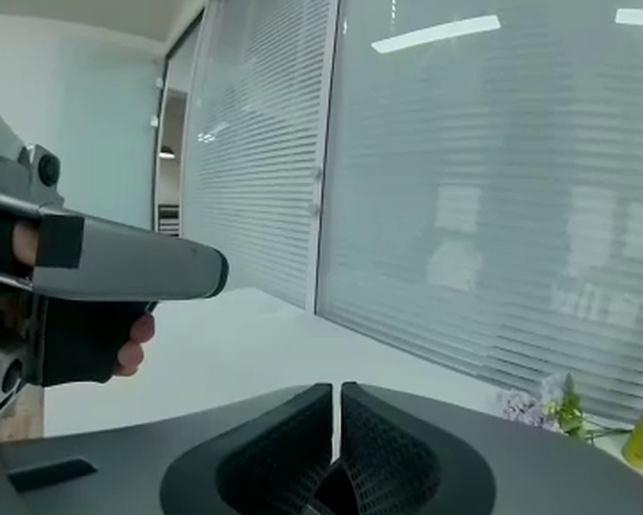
the spot at pixel (512, 132) depth from viewpoint (mm): 365
depth reading for the spot at pixel (427, 169) (mm): 486
the spot at pixel (301, 29) distance from viewpoint (mm): 687
